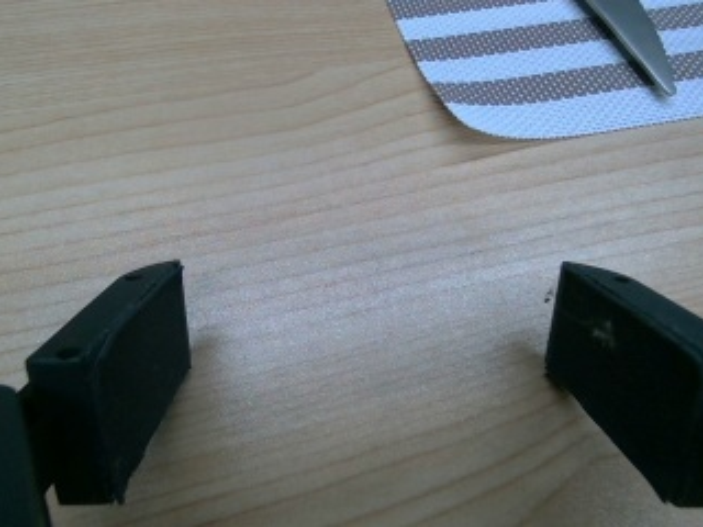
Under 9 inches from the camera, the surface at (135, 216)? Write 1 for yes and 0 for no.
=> 1
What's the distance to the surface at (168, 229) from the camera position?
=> 4.5 inches
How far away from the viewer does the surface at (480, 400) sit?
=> 4.0 inches
